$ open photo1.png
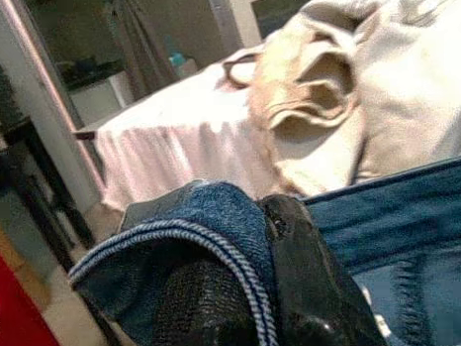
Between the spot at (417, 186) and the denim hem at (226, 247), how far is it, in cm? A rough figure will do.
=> About 12 cm.
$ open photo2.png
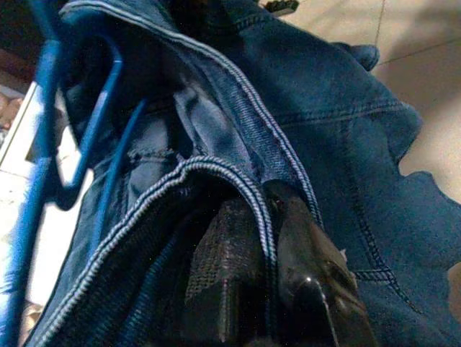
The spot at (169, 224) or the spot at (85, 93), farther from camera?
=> The spot at (85, 93).
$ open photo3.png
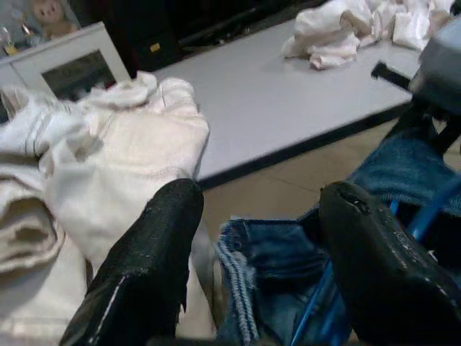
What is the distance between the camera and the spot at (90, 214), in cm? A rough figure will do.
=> About 23 cm.
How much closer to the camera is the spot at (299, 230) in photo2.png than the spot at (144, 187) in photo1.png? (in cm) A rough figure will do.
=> 56 cm.
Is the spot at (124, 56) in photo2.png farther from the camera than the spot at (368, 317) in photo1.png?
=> Yes.
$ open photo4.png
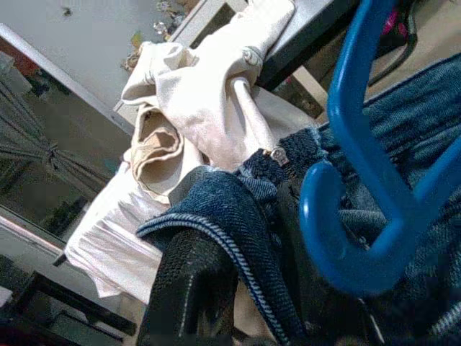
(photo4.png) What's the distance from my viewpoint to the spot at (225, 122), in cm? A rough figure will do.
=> About 26 cm.
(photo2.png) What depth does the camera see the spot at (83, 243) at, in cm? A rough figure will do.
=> About 15 cm.
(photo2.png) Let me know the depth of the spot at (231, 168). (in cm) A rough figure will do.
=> About 7 cm.
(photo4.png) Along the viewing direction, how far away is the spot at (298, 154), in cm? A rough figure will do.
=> About 12 cm.
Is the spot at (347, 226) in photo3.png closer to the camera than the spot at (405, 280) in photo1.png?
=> Yes.
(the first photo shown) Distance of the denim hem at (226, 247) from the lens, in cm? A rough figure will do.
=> About 6 cm.
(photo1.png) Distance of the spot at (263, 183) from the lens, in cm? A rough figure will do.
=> About 45 cm.
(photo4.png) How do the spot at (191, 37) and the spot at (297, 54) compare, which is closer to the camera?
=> The spot at (297, 54).
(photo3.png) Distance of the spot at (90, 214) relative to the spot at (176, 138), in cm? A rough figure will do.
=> About 13 cm.
